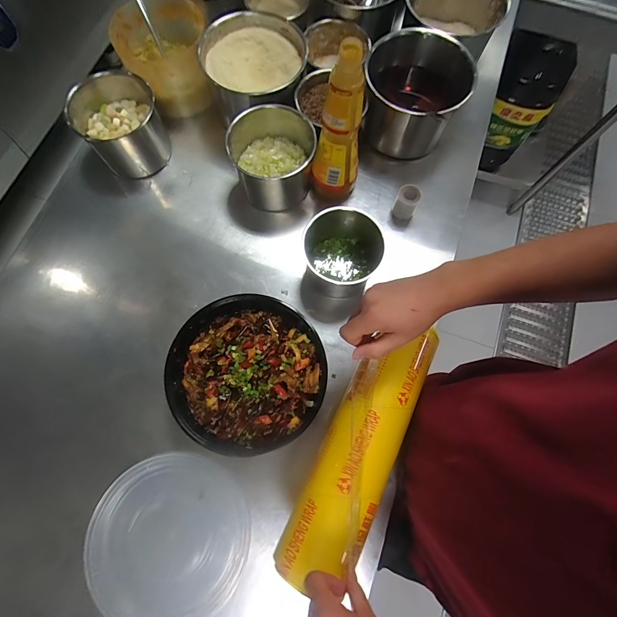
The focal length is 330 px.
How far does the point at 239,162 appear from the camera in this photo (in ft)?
2.137

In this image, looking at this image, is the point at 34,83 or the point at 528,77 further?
the point at 34,83

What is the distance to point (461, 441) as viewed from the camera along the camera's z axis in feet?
1.117

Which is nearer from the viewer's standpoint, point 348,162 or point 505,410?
point 505,410

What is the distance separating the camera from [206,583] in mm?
477

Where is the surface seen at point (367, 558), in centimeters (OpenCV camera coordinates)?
(8.8, 37.8, 49.1)

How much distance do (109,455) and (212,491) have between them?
0.189 meters

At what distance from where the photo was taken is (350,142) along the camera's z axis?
1.836ft

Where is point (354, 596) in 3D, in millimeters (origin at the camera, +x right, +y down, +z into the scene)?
(47, 300, 337)

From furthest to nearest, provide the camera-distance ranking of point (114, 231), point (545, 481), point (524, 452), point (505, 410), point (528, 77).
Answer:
1. point (528, 77)
2. point (114, 231)
3. point (505, 410)
4. point (524, 452)
5. point (545, 481)

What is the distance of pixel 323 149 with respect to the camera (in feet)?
1.910

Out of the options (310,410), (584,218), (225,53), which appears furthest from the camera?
(584,218)

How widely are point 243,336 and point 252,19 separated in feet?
2.000

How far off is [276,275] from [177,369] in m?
0.241

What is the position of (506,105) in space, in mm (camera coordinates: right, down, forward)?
(710, -723, 1234)

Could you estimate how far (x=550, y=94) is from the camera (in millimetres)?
1230

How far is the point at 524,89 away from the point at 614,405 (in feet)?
4.558

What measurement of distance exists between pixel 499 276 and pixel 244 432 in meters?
0.389

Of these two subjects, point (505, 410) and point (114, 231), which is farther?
point (114, 231)

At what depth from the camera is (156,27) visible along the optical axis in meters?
0.718

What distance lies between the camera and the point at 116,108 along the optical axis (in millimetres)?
671

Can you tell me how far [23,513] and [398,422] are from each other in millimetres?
646

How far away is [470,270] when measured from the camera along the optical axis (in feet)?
1.192
